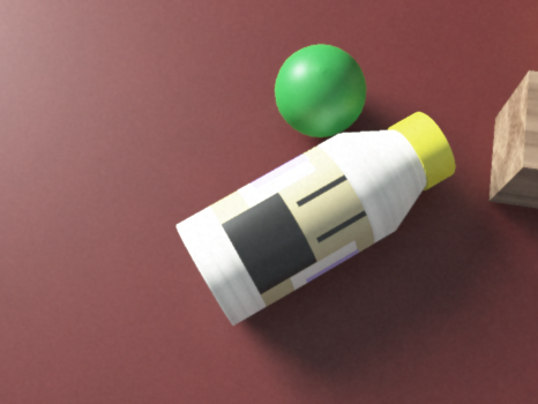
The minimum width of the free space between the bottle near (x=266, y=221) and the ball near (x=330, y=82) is 0.4 cm.
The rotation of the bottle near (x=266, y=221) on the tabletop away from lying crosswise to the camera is 30 deg.
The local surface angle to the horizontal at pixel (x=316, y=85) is 21 deg.
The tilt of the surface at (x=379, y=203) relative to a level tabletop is 37 deg.
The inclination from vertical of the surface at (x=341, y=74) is 65 deg.
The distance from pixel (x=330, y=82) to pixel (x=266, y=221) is 6.6 cm.
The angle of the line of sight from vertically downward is 17 deg.
